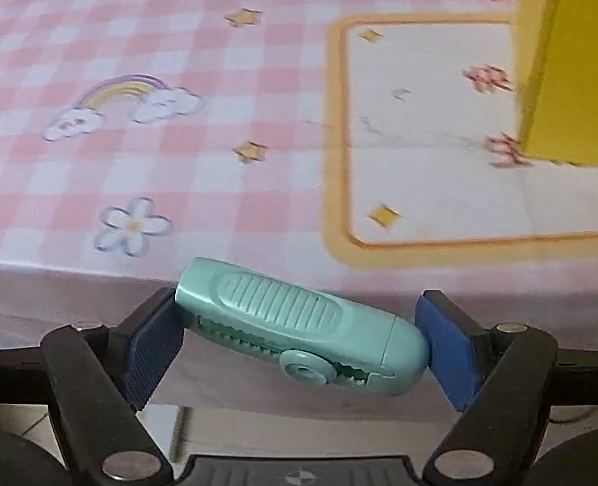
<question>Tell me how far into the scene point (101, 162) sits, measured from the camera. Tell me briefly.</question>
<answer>Estimated at 321 mm.</answer>
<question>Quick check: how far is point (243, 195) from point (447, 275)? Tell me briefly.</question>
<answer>About 113 mm, straight-line.</answer>
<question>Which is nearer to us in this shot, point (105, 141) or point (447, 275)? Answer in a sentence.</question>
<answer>Point (447, 275) is nearer the lens.</answer>
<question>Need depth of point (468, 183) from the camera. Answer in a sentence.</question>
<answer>I'd estimate 287 mm.</answer>
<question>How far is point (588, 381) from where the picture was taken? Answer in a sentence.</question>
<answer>It's about 85 mm away.</answer>
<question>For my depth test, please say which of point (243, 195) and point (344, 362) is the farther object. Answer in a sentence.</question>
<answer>Point (243, 195) is further away.</answer>
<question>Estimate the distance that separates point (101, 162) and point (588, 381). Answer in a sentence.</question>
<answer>That's roughly 296 mm.</answer>
